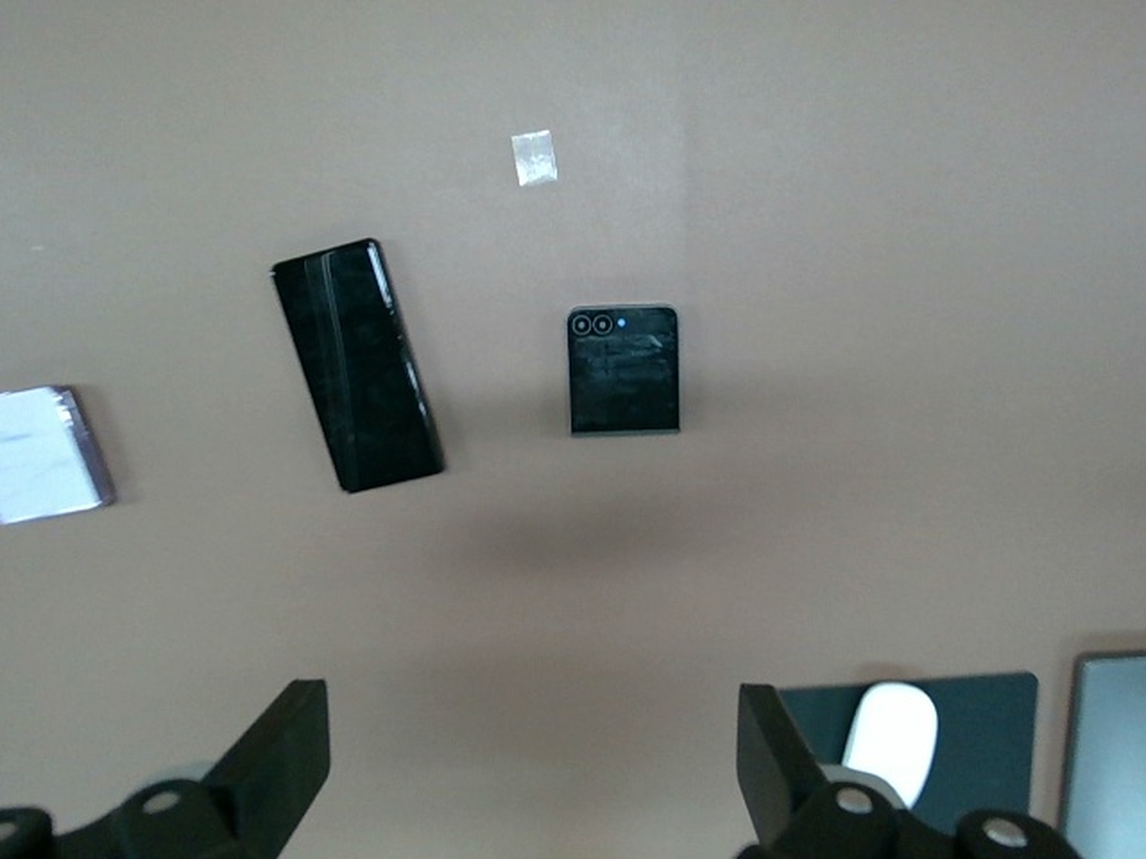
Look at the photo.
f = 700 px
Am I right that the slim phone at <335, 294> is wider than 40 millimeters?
yes

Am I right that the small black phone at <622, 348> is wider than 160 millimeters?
no

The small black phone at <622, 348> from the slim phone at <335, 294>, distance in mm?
185 millimeters

